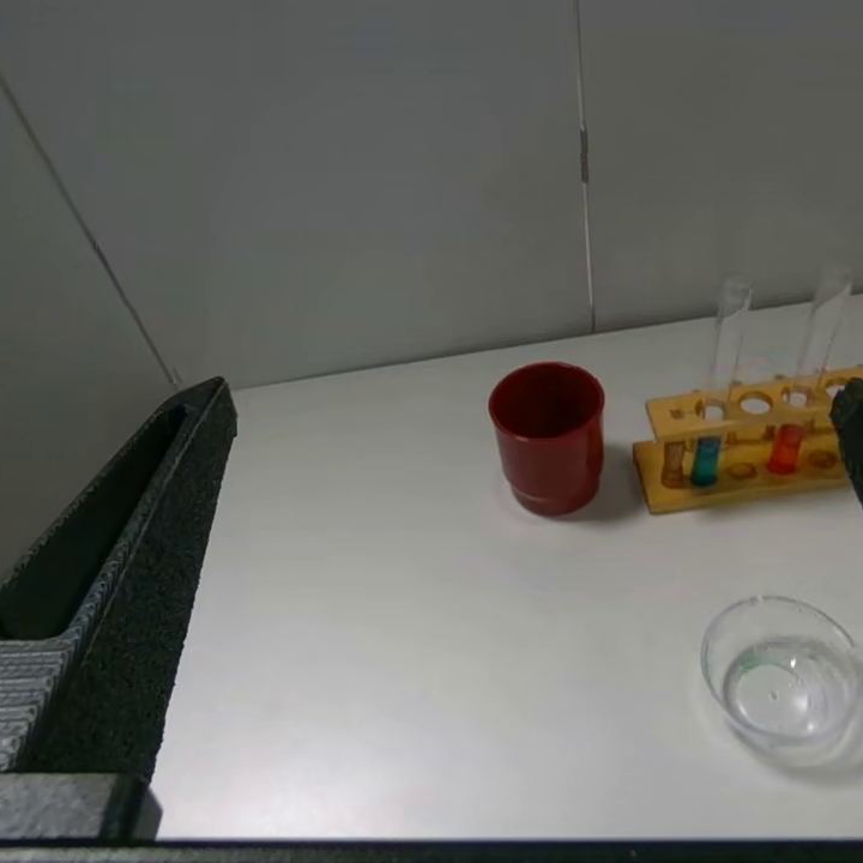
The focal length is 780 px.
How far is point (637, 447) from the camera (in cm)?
60.3
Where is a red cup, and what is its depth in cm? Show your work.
Pixel: (547, 397)
Edge pixels: (547, 362), (547, 514)
Size in pixels = 514 - 362 = 152 px
Physical size: about 11.2 cm
Depth = focal length * physical size / size in pixels = 780 * 11.2 / 152 = 57.5 cm
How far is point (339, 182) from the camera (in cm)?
61.4
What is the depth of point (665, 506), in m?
0.560
